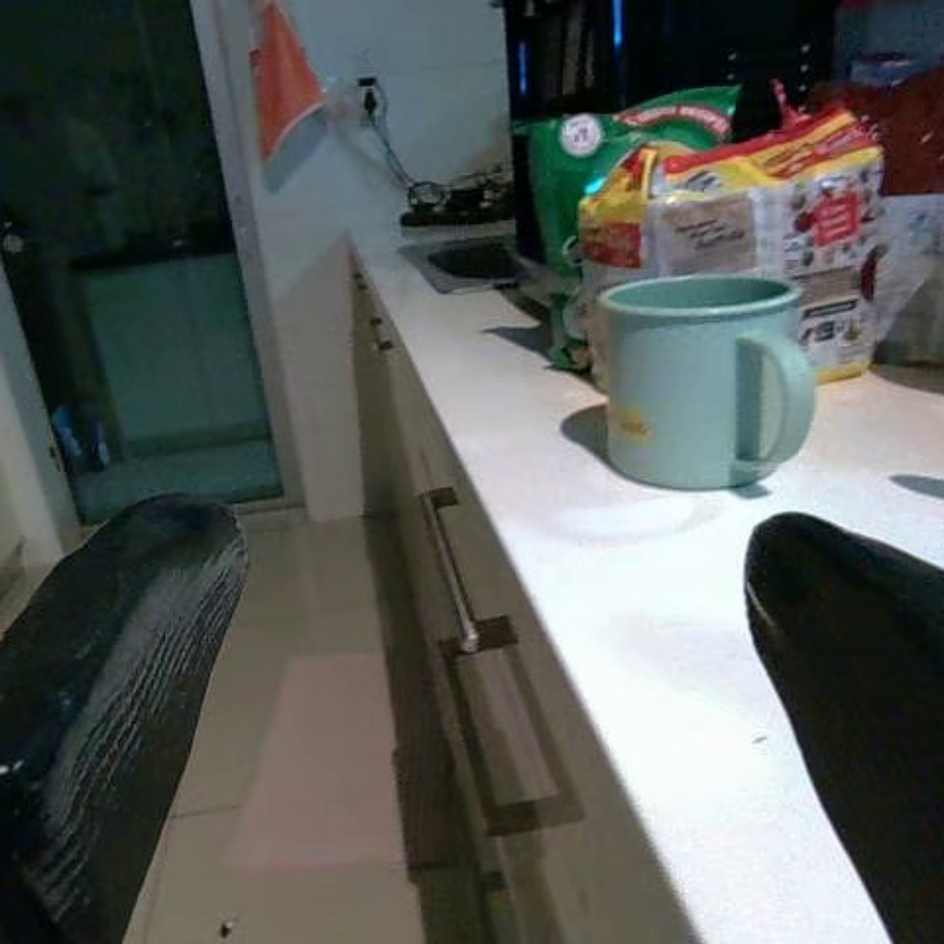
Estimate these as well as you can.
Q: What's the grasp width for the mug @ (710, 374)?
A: 8.7 centimetres.
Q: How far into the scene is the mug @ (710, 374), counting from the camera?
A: 32.3 centimetres.
